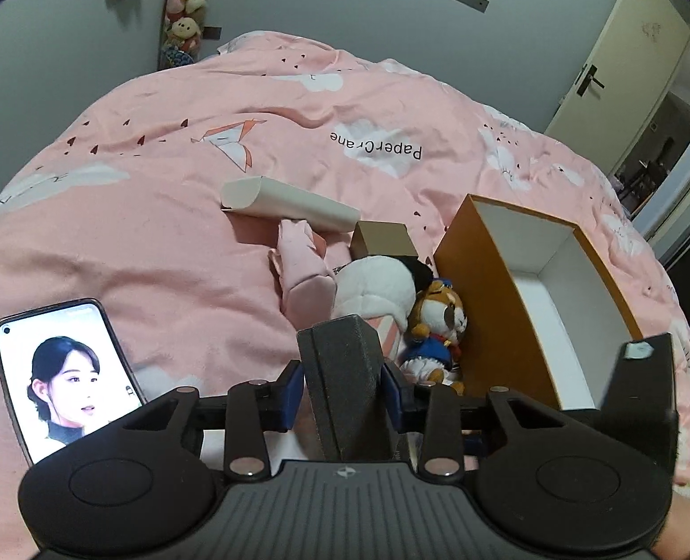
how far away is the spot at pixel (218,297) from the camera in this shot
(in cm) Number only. 21.6
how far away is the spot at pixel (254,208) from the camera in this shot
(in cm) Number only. 28.0
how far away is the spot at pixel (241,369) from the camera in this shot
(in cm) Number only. 19.5
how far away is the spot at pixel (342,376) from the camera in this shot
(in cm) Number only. 13.8
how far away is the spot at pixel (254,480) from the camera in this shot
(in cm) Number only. 5.5
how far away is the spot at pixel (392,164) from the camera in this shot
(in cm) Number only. 55.0
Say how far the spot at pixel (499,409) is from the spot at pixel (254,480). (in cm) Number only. 6.4
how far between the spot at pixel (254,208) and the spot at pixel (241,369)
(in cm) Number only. 14.7
